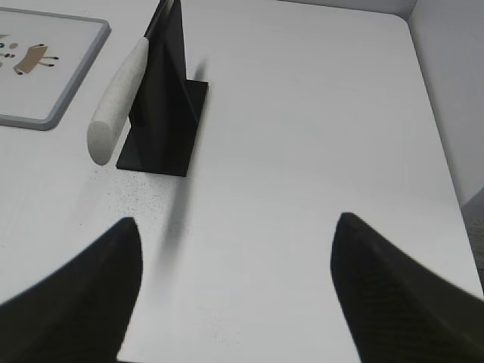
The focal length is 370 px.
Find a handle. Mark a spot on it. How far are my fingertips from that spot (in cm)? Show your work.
Where the fingertips would meet: pixel (239, 245), depth ≈ 12.1 cm
Handle: pixel (116, 98), depth ≈ 27.4 cm
Ahead = object depth − fingertip depth = 27.4 − 12.1 = 15.3 cm
Right of the fingertips ≈ -9.2 cm
Down from the fingertips ≈ -7.6 cm
Total distance = √(ahead² + right² + down²) = √(15.3² + (-9.2)² + (-7.6)²) = 19.4 cm
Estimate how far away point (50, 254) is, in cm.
35.1
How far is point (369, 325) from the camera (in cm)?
9.5
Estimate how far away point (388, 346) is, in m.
0.08
